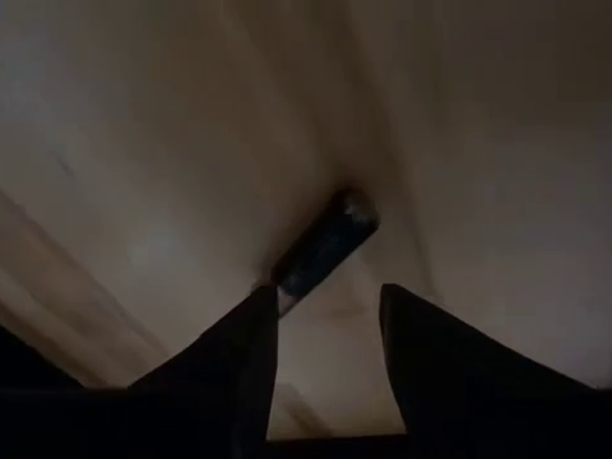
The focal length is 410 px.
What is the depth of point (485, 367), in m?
0.063
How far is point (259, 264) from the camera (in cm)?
12.4
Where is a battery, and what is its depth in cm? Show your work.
Pixel: (323, 249)
Opposite edges: (301, 234), (335, 268)
Size in the image = √((335 − 301)² + (268 − 234)²) = 48 px
Physical size ≈ 1.3 cm
Distance from the camera = focal length × physical size ÷ size in the image = 410 × 1.3 ÷ 48 = 11.1 cm
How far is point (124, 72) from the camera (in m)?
0.091
